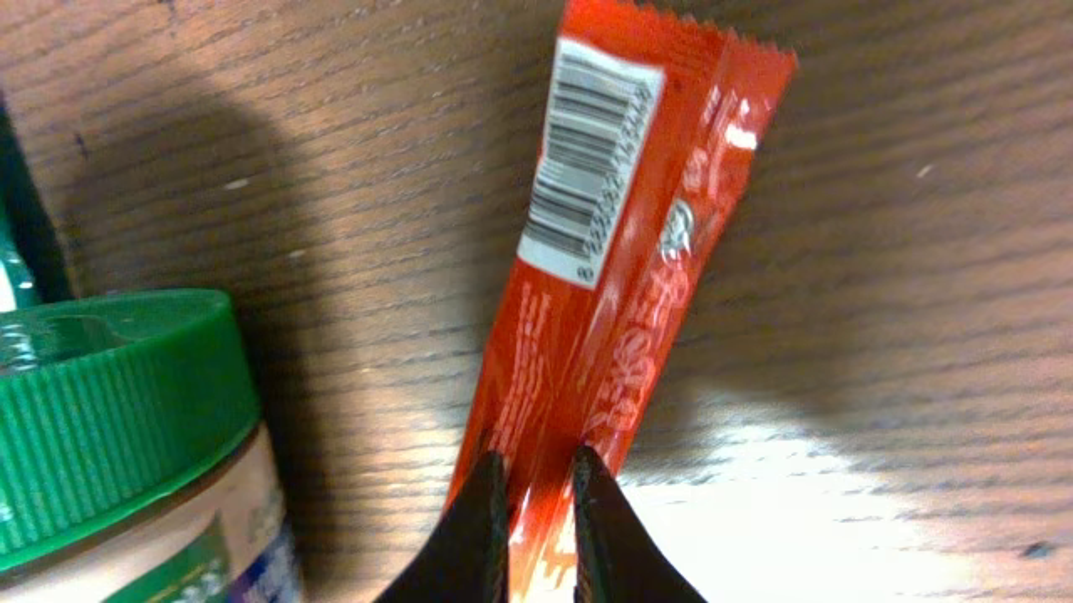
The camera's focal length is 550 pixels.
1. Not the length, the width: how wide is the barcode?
1.5 centimetres
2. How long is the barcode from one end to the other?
3.3 centimetres
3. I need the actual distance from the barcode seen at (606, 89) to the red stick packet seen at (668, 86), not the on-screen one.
0.9 centimetres
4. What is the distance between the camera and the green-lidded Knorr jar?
7.3 centimetres
